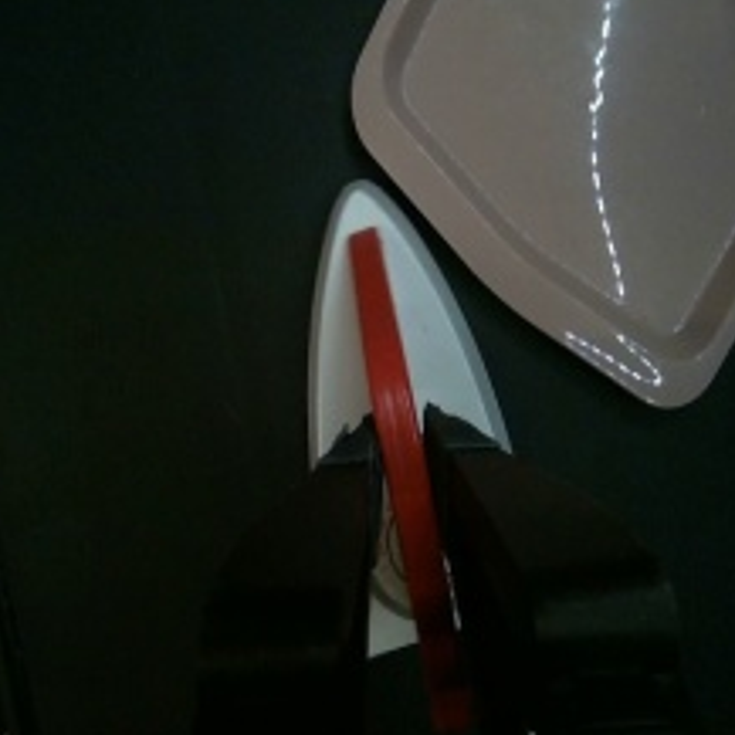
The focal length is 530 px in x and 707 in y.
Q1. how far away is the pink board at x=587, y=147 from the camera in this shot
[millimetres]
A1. 187

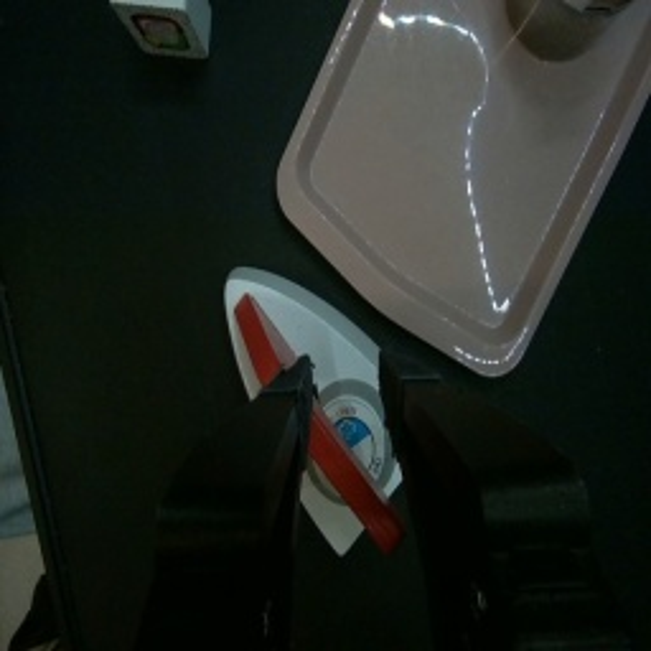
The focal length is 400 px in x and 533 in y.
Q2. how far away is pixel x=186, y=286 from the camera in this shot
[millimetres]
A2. 220

